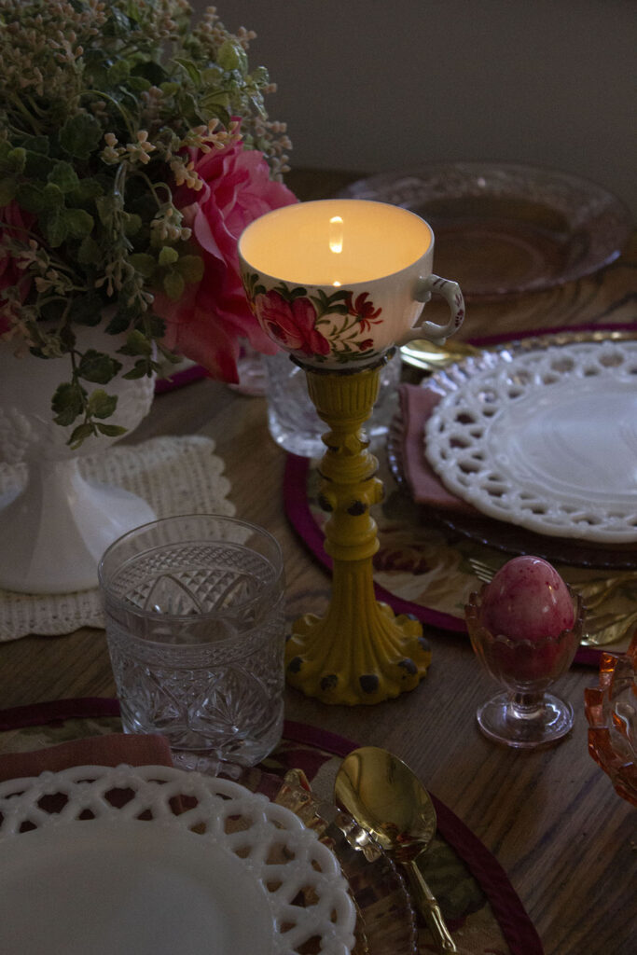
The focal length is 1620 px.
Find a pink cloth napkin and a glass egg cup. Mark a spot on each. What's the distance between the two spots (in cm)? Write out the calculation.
Pink cloth napkin: pixel (415, 451), depth: about 92.3 cm
Glass egg cup: pixel (524, 680), depth: about 75.1 cm
Gap in the image plane: about 11.6 cm
Depth gap = 92.3 - 75.1 = 17.2 cm
Distance = sqrt(gap in the image plane^2 + depth gap^2) = sqrt(11.6^2 + 17.2^2) = 20.7 cm
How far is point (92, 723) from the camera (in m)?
0.789
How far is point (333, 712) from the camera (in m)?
0.794
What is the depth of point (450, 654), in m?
0.825
